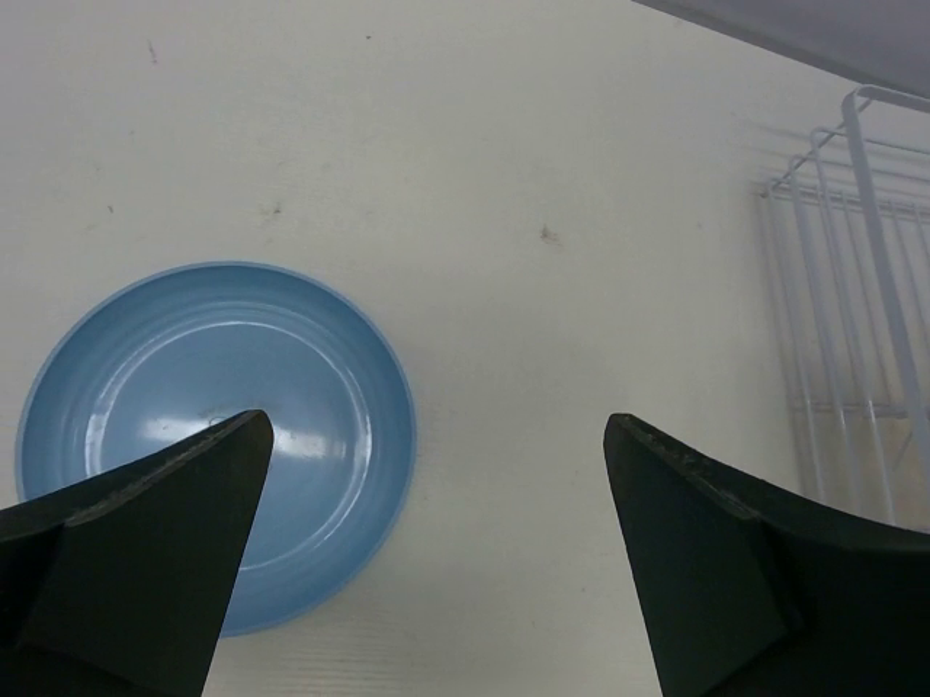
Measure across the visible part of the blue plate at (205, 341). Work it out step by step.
Actual size ≈ 19.8 cm
Opposite edges: (75, 326), (386, 534)
Size in the image = √((386 - 75)² + (534 - 326)²) = 374 px
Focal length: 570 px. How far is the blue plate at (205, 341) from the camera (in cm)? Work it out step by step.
Depth = focal length × actual size / size in the image = 570 × 19.8 / 374 = 30.2 cm
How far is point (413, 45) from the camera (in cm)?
42.8
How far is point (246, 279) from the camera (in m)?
0.329
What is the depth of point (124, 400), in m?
0.306
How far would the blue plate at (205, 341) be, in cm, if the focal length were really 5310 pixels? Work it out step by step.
Depth = focal length × actual size / size in the image = 5310 × 19.8 / 374 = 281.1 cm
